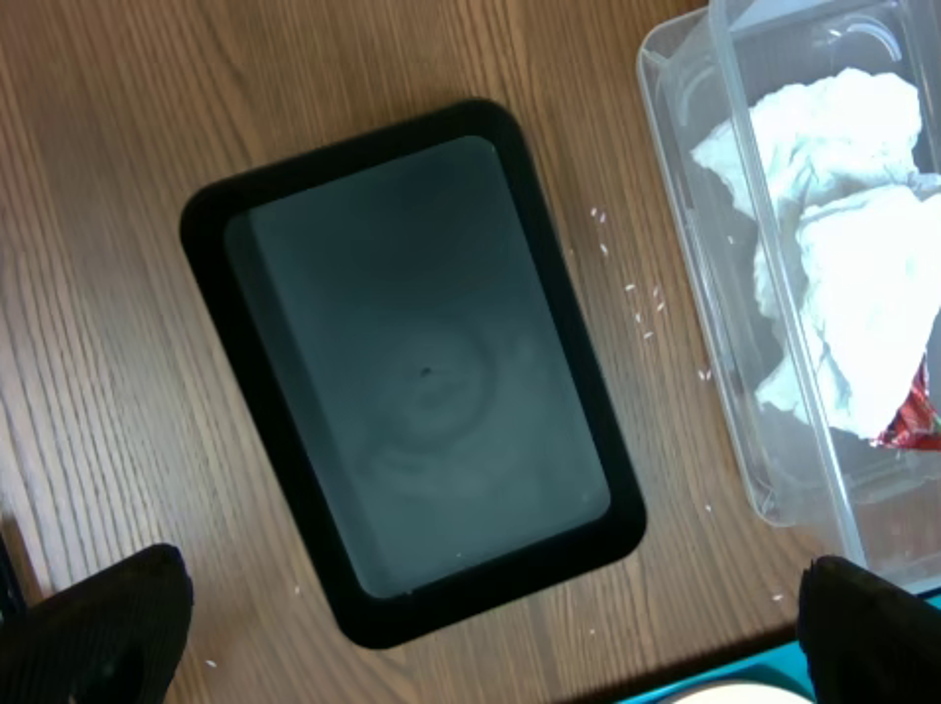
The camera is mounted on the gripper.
- how far the black tray seen at (x=418, y=374) from gripper fingers
Answer in millimetres. Roughly is fine.
= 296
